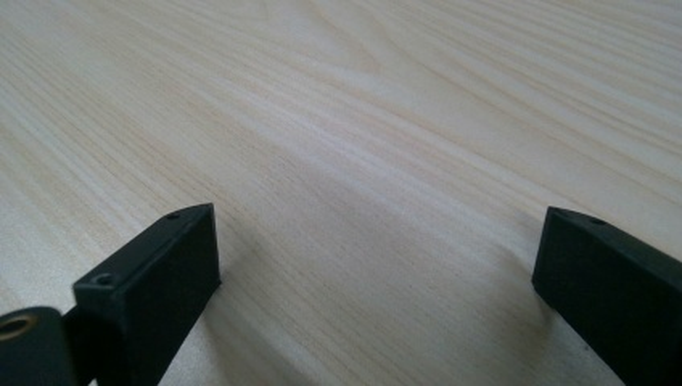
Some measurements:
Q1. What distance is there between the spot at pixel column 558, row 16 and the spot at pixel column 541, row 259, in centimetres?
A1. approx. 13cm

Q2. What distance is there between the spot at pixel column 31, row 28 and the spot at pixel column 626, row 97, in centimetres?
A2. approx. 24cm

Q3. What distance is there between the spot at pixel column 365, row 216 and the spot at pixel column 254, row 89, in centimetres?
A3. approx. 7cm

